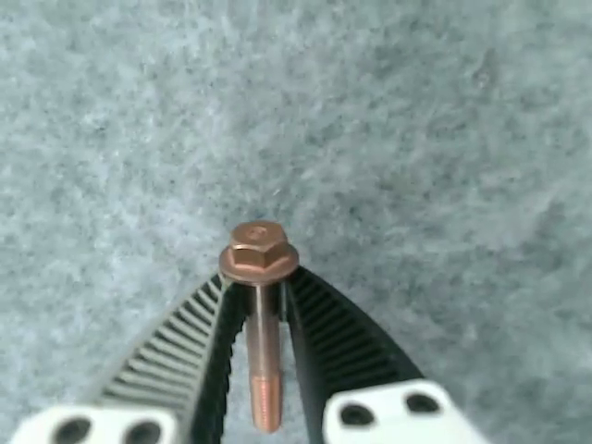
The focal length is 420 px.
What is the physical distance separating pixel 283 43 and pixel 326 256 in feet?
0.224

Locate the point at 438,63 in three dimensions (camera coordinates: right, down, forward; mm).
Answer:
(44, -49, 128)

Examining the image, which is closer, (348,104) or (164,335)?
(164,335)

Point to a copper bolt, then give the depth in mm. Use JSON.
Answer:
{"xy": [260, 253], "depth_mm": 105}

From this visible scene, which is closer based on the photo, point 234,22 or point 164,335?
point 164,335

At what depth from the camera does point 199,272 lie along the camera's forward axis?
5.51 inches

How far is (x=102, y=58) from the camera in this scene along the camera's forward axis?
0.133 meters

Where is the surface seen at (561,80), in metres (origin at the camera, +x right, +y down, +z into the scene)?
(0.081, -0.043, 0.126)

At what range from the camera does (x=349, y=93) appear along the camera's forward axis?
130 millimetres

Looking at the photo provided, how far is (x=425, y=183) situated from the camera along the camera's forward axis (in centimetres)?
13.2

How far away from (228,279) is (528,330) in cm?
10.0

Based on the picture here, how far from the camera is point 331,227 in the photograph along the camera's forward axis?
13.5 cm

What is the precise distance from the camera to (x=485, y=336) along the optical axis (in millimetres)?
138

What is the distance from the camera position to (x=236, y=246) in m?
0.108

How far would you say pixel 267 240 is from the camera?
0.352 ft

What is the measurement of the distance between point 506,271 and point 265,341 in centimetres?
8.0

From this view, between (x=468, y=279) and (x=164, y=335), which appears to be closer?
(x=164, y=335)

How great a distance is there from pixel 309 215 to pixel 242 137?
33mm
